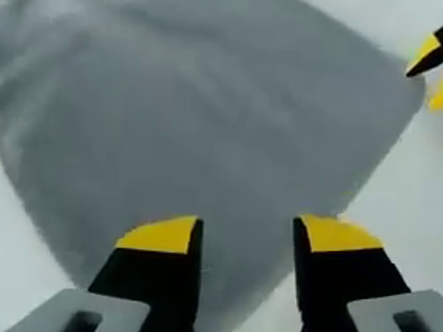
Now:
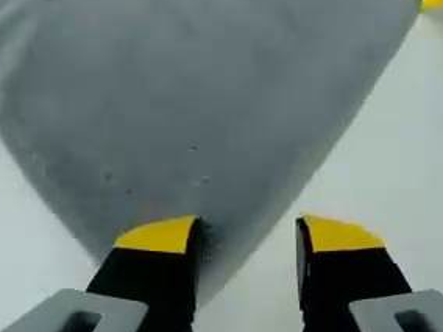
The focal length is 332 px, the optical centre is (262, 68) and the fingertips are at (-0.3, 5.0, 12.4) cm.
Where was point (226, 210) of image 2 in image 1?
[225, 280]
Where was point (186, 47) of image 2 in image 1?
[197, 120]
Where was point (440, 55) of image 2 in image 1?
[436, 155]
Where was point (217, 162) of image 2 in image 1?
[216, 231]
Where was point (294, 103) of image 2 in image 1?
[294, 190]
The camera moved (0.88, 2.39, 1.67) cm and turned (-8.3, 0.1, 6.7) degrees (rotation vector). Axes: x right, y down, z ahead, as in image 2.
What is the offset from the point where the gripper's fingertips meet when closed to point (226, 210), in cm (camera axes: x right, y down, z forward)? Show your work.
Same point in image 1: (225, 280)
Lens distortion: large, but it mostly cancels out here
Without the rotation = (225, 280) rotated by (8.3, -0.1, -6.7) degrees = (248, 220)
Shift in x = 248 - 226 = 22 px
Pixels from centre = 248 - 262 = -14 px
Depth = (focal length * move right - pixels from centre * move ahead) / shift = (332 * 0.88 - (-14) * 1.67) / 22 = (292.16 - (-23.38)) / 22 = 315.54 / 22 = 14.3 cm
Right of the camera ~ -1.6 cm
Down from the camera ~ 6.6 cm
Offset = (right, down, depth) - fingertips = (-1.6, 6.6, 14.3) - (-0.3, 5.0, 12.4) = (-1.3, 1.6, 1.9) cm
Is that point where the fingertips would close? no
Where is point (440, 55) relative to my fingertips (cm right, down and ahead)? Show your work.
Same point in image 1: (436, 155)
Lens distortion: too large to triangulate
Estimated depth ~ 24.0 cm
Right of the camera ~ 14.5 cm
Down from the camera ~ -1.1 cm
Offset = (right, down, depth) - fingertips = (14.5, -1.1, 24.0) - (-0.3, 5.0, 12.4) = (14.8, -6.1, 11.6) cm
Is that point where the fingertips would close? no
